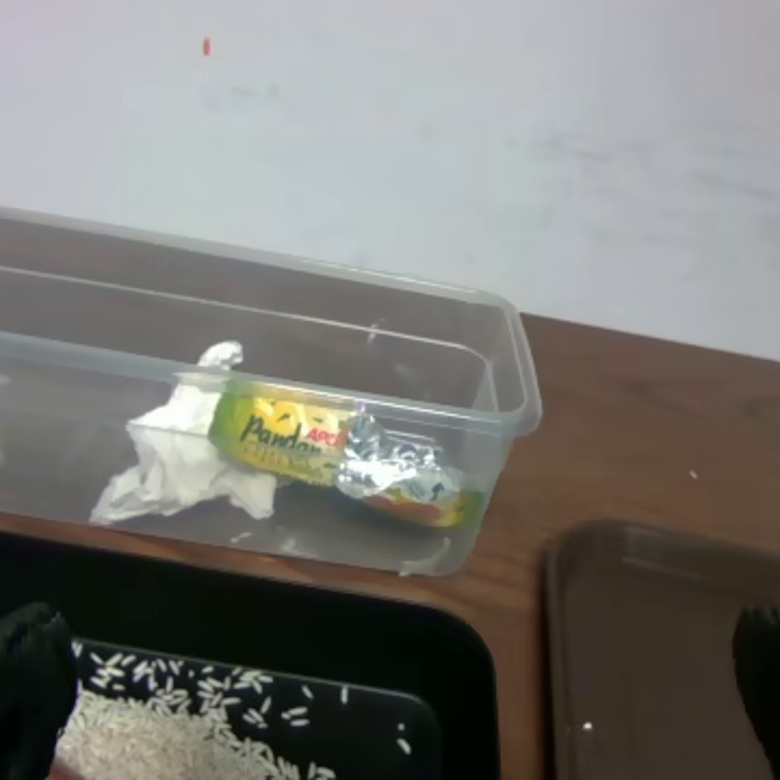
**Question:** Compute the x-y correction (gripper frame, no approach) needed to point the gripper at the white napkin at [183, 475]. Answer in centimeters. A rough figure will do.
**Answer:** Left 9 centimeters; down 9 centimeters.

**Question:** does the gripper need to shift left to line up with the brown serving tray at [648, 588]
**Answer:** No.

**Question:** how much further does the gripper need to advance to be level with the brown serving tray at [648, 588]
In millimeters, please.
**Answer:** 200 millimeters.

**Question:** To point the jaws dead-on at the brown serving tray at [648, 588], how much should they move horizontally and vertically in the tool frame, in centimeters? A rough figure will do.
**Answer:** Right 12 centimeters; down 17 centimeters.

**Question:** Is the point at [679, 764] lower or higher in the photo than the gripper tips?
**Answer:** Lower.

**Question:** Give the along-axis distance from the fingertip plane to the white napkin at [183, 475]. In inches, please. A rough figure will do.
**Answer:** 7 inches.

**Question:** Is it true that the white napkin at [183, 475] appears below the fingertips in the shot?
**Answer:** No.

